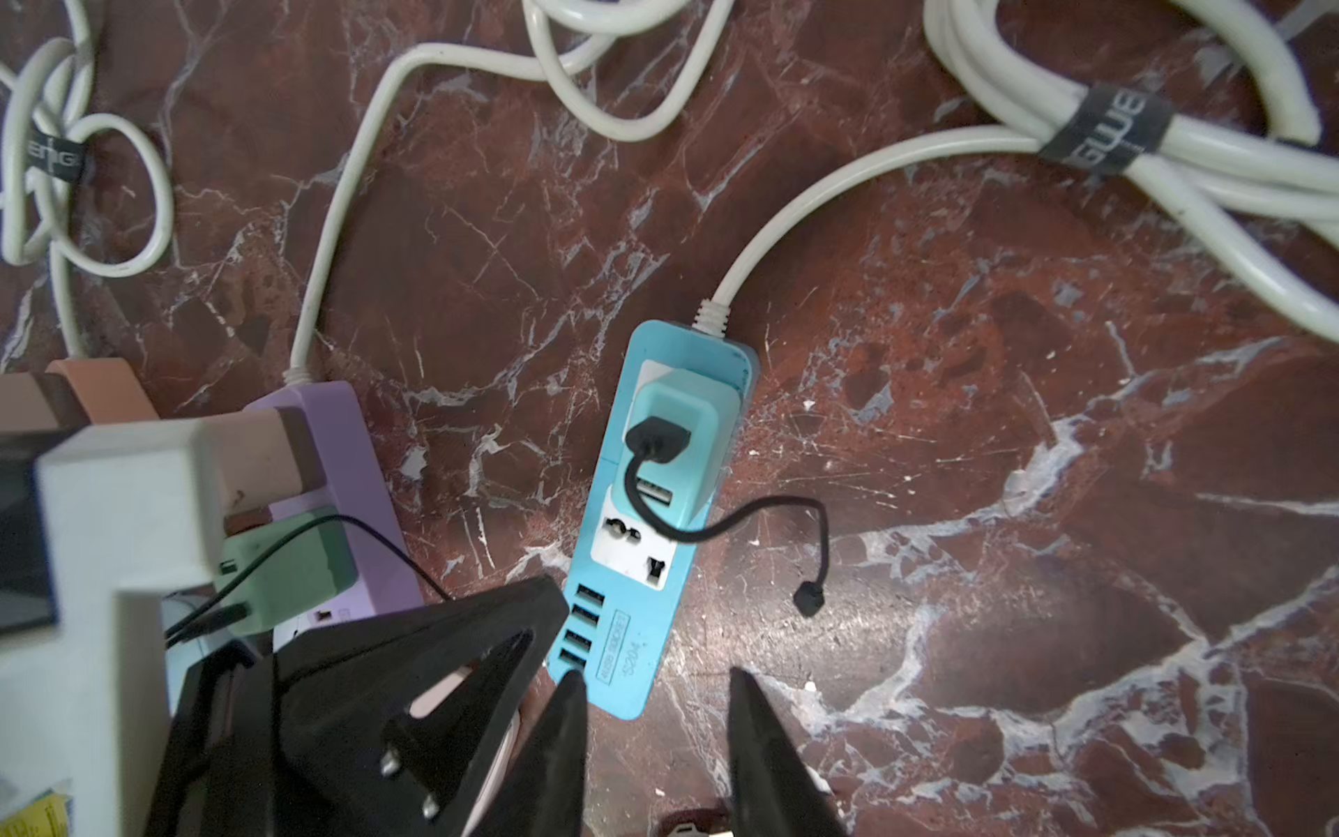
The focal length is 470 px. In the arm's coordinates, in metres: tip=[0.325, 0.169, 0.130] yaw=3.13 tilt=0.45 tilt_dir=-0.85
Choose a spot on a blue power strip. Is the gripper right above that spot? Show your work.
Blue power strip: pixel (616, 632)
Going straight down, the gripper lands at: (740, 507)
Offset right in the picture ≈ -0.047 m
Offset up in the picture ≈ -0.048 m
Picture right, in the arm's axes = (cos(yaw), sin(yaw)) = (cos(3.13), sin(3.13)) = (-1.000, 0.012)
Picture up, in the arm's axes = (-sin(yaw), cos(yaw)) = (-0.012, -1.000)
Move = offset right * picture right + offset up * picture up = -0.047 * (-1.000, 0.012) + (-0.048) * (-0.012, -1.000) = (0.048, 0.047) m
Target = tip + move = (0.325, 0.169) + (0.048, 0.047) = (0.373, 0.216) m
Distance to move = sqrt(0.048^2 + 0.047^2) = 0.067 m
Lined up (within 0.02 m)? 0.067 >= 0.02, so no
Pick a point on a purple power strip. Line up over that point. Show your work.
Purple power strip: pixel (383, 591)
Going straight down, the gripper lands at: (740, 507)
Offset right in the picture ≈ -0.184 m
Offset up in the picture ≈ -0.056 m
Picture right, in the arm's axes = (cos(yaw), sin(yaw)) = (cos(3.13), sin(3.13)) = (-1.000, 0.012)
Picture up, in the arm's axes = (-sin(yaw), cos(yaw)) = (-0.012, -1.000)
Move = offset right * picture right + offset up * picture up = -0.184 * (-1.000, 0.012) + (-0.056) * (-0.012, -1.000) = (0.185, 0.054) m
Target = tip + move = (0.325, 0.169) + (0.185, 0.054) = (0.510, 0.223) m
Distance to move = sqrt(0.185^2 + 0.054^2) = 0.193 m
Lined up to begin with (within 0.02 m)? 0.193 >= 0.02, so no
